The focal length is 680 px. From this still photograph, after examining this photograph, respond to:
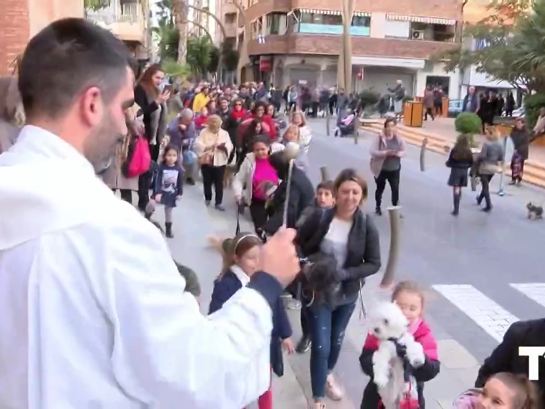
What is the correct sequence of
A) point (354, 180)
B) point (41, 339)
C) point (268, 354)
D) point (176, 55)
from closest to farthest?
point (41, 339), point (268, 354), point (354, 180), point (176, 55)

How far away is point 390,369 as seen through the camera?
11.2ft

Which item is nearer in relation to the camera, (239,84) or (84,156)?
(84,156)

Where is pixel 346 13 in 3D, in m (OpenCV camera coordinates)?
(3.69, -9.49, 33.69)

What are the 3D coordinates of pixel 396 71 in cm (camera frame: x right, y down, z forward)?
(826, -883, 4501)

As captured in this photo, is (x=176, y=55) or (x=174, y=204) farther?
(x=176, y=55)

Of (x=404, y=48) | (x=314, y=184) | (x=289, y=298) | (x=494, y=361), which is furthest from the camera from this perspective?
(x=404, y=48)

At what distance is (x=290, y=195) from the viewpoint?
6.44m

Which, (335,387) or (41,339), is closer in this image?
(41,339)

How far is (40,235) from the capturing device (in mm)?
1207

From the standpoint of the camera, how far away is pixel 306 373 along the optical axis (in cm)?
504

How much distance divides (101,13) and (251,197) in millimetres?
28707

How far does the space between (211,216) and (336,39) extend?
35.3 metres

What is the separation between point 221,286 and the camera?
3895 mm

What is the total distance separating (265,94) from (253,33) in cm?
2170

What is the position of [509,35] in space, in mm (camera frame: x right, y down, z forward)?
(8028, -5721, 22868)

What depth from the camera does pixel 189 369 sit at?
125cm

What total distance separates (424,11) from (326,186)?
42.3 m

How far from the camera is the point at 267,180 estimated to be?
25.6ft

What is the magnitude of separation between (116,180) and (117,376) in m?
6.61

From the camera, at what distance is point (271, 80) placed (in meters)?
47.8

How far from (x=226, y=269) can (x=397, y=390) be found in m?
1.21

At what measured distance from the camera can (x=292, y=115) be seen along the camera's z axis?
36.5ft
